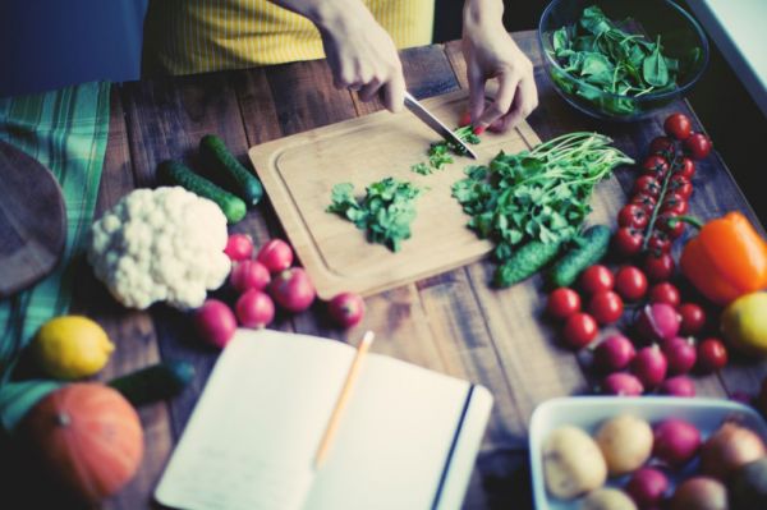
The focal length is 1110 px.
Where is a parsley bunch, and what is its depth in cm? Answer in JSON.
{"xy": [537, 191], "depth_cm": 125.9}
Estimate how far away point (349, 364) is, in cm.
113.3
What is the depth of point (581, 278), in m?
1.227
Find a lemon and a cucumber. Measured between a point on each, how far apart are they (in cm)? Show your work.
Lemon: pixel (70, 347), depth ≈ 110.1 cm
Cucumber: pixel (202, 188), depth ≈ 125.6 cm
Difference in the image plane ≈ 19.7 cm
Depth difference = 125.6 - 110.1 = 15.5 cm
Total distance = sqrt(difference in the image plane^2 + depth difference^2) = sqrt(19.7^2 + 15.5^2) = 25.1 cm
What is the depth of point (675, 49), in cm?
142.2
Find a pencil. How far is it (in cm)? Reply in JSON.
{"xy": [343, 399], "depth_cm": 109.8}
